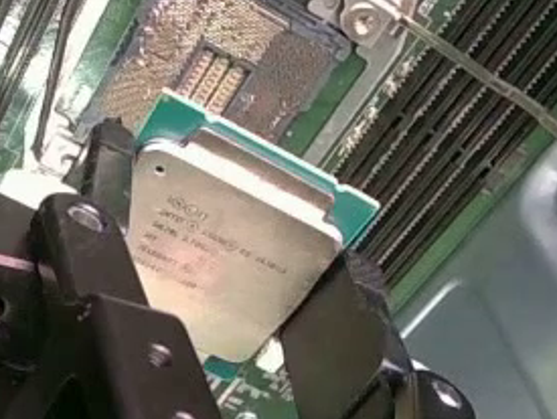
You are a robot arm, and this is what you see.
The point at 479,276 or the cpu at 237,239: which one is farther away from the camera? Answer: The point at 479,276.
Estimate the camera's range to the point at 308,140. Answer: 22.3 centimetres.
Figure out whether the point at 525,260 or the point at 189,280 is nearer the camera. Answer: The point at 189,280.
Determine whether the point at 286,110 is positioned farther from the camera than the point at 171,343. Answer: Yes.
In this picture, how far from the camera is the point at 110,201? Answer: 13.2 centimetres.
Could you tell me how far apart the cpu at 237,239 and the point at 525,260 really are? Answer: 10.4 centimetres.
